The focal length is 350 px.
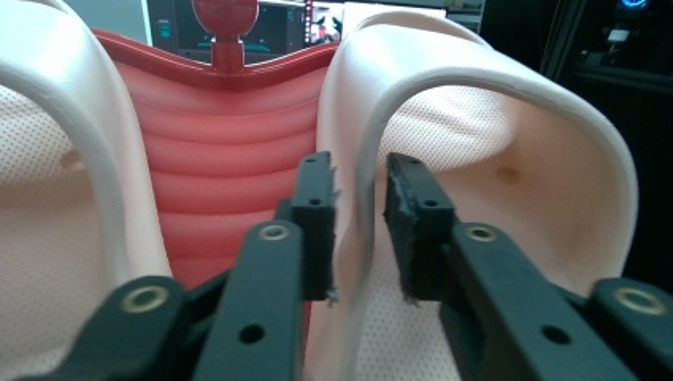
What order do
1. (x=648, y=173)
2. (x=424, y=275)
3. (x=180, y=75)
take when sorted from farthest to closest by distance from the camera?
(x=648, y=173)
(x=180, y=75)
(x=424, y=275)

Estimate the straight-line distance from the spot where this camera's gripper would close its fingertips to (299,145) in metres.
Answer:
0.079

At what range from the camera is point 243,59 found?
0.184 meters

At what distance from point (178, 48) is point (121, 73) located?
1.199 meters

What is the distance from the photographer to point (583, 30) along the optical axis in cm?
97.7

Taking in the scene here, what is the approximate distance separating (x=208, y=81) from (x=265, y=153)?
50 mm

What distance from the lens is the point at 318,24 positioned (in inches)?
56.63

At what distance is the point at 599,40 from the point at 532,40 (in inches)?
6.73

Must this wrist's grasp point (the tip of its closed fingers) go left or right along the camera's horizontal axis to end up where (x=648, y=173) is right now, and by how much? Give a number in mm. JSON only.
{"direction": "right", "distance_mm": 845}

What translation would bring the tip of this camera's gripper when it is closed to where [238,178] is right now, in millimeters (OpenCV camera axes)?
(-51, -1, 56)

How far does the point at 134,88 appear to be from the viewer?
0.171 m

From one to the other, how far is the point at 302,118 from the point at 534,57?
1.156 meters

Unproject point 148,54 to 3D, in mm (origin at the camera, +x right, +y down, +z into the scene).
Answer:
(-97, -70, 176)

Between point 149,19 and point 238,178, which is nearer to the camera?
point 238,178

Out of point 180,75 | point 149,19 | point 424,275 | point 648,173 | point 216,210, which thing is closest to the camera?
point 424,275

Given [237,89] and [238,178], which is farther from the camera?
[237,89]

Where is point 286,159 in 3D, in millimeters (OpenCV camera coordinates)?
(-25, -16, 174)

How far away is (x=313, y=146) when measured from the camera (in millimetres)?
182

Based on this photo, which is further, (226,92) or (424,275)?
(226,92)

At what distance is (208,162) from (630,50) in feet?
3.912

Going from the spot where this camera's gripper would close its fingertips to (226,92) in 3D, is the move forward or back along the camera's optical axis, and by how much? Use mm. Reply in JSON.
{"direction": "forward", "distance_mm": 76}

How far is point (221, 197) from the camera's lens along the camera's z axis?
0.158 m

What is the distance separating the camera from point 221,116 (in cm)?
17.7

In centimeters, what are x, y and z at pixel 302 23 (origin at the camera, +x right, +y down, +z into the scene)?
(-14.1, -68.8, 140.7)

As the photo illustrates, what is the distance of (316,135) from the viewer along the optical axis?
0.179 m

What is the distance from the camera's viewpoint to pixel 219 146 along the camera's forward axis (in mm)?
169

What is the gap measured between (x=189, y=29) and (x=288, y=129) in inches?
48.71
